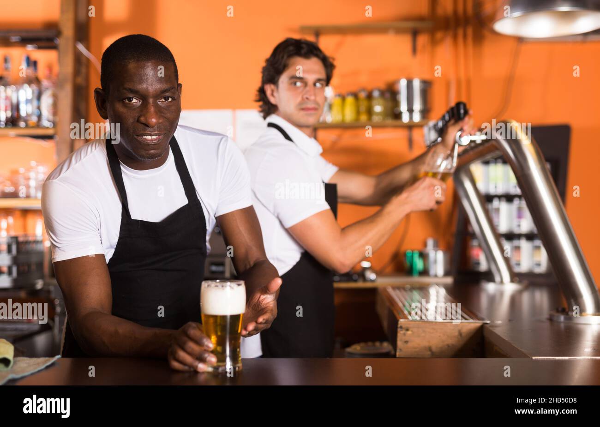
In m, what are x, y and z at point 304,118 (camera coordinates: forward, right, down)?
(1.88, 0.01, -0.29)

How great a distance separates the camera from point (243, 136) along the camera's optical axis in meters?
3.70

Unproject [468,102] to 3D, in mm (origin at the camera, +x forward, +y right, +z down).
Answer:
(3605, 1000, -659)

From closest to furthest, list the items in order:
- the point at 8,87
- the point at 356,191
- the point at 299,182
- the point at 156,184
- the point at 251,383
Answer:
the point at 251,383 → the point at 156,184 → the point at 299,182 → the point at 356,191 → the point at 8,87

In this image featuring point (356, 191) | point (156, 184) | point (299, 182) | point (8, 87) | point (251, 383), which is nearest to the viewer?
point (251, 383)

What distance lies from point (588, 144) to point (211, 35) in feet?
7.59

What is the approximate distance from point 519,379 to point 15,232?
11.5 ft

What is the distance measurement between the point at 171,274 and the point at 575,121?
2.89 m

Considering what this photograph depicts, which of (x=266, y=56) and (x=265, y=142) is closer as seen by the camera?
(x=265, y=142)

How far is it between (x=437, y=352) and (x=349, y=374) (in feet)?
2.16

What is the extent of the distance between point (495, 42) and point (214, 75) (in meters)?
1.69

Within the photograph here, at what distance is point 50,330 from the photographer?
315 cm

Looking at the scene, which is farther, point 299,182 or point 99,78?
point 99,78

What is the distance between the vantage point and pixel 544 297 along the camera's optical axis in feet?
6.81

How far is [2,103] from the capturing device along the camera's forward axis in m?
3.47

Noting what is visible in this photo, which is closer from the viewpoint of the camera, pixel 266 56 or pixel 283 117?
pixel 283 117

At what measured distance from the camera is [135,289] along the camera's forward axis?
1409 mm

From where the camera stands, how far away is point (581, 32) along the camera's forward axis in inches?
85.7

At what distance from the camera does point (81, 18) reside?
3.64 meters

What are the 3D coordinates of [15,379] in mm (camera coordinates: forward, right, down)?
(871, -408, 237)

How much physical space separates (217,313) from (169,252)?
0.53 metres

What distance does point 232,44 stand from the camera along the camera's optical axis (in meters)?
3.70

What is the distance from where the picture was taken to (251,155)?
1721 millimetres
